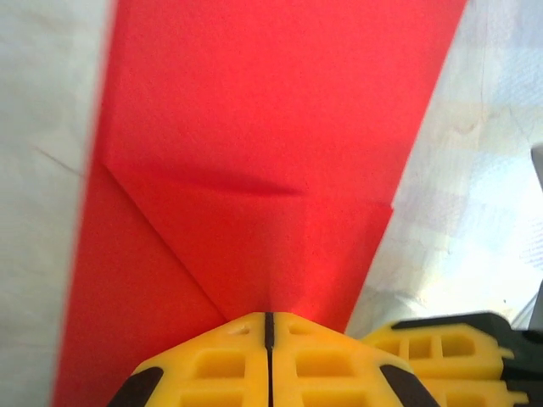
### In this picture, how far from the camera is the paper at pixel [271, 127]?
approx. 0.075 m

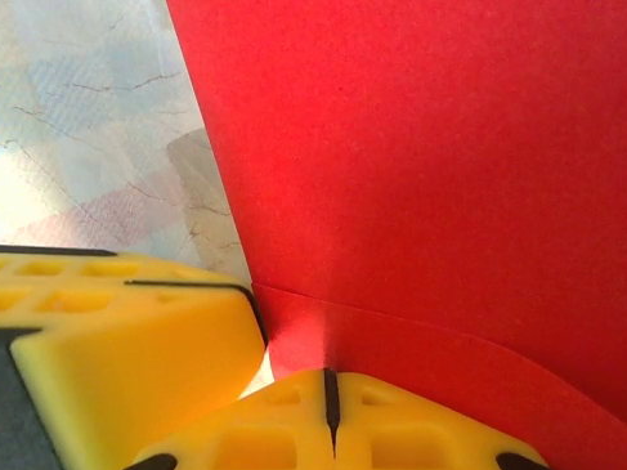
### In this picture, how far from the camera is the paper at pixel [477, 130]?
approx. 0.053 m

